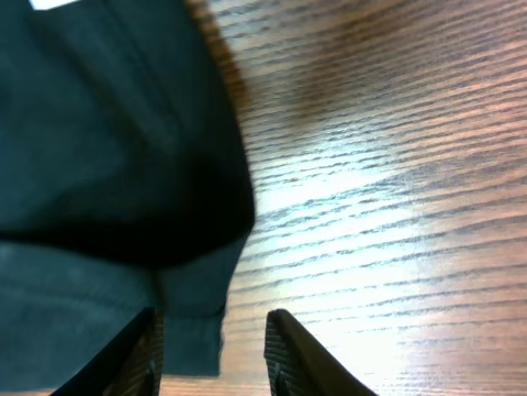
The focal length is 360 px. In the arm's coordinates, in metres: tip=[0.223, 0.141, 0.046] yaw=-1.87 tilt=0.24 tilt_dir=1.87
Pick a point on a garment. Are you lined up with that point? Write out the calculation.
Garment: pixel (58, 196)
Going straight down, the gripper lands at: (240, 216)
Gap right in the image ≈ -0.074 m
Gap up in the image ≈ 0.003 m
Image right, in the arm's axes = (cos(yaw), sin(yaw)) = (cos(-1.87), sin(-1.87)) = (-0.295, -0.956)
Image up, in the arm's axes = (-sin(yaw), cos(yaw)) = (0.956, -0.295)
Move = gap right × image right + gap up × image up = -0.074 × (-0.295, -0.956) + 0.003 × (0.956, -0.295) = (0.025, 0.070) m
Target = tip + move = (0.223, 0.141) + (0.025, 0.070) = (0.248, 0.211) m
Distance to move = √(0.025² + 0.070²) = 0.074 m
Lined up (within 0.02 m)? 0.074 ≥ 0.02, so no
